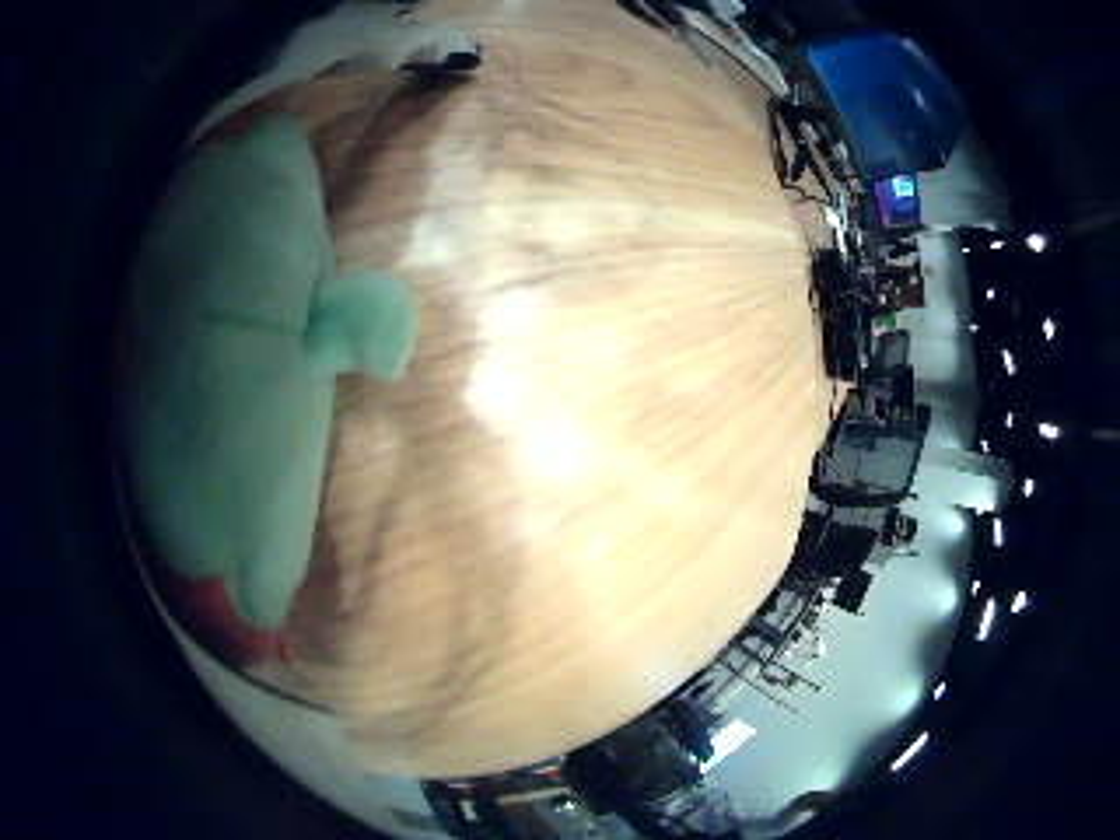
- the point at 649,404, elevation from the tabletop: 0.000 metres
